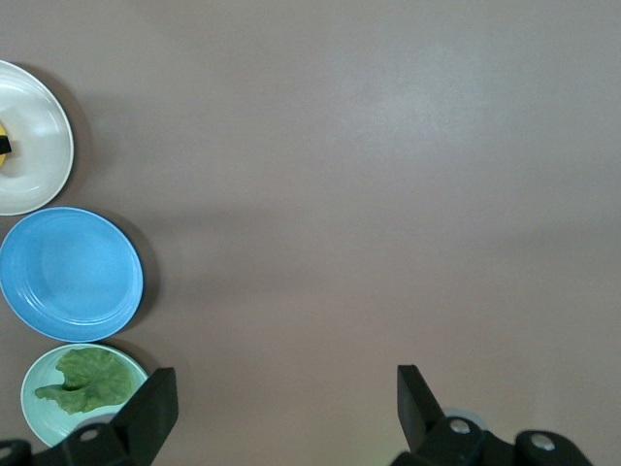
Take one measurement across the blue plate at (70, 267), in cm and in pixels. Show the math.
Physical span ≈ 19.7 cm
Opposite edges: (71, 208), (71, 342)
Span in pixels = 342 - 208 = 134 px
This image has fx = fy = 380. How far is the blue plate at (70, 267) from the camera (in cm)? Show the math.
Depth = focal length * physical span / span in pixels = 380 * 19.7 / 134 = 55.9 cm
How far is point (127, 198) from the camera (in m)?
0.525
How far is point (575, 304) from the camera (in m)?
0.576
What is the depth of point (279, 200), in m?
0.532
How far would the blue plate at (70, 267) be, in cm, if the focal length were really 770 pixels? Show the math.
Depth = focal length * physical span / span in pixels = 770 * 19.7 / 134 = 113.2 cm
